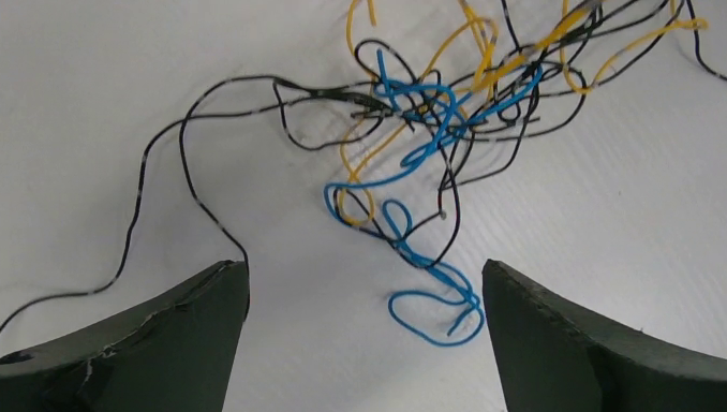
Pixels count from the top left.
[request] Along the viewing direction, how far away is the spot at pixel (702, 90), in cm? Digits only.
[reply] 21.5
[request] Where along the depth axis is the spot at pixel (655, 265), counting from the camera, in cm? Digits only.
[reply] 22.5
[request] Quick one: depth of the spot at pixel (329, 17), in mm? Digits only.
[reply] 194
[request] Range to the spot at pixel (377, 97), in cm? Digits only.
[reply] 20.0
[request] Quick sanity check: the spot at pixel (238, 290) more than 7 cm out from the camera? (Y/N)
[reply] Y
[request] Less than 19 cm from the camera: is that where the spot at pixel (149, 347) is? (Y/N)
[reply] Y
